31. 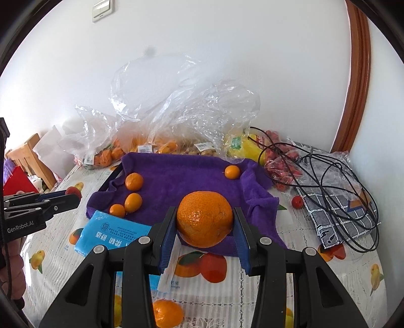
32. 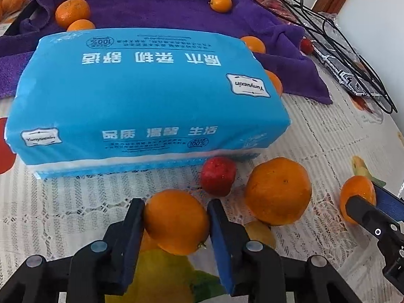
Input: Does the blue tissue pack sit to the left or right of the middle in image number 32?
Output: left
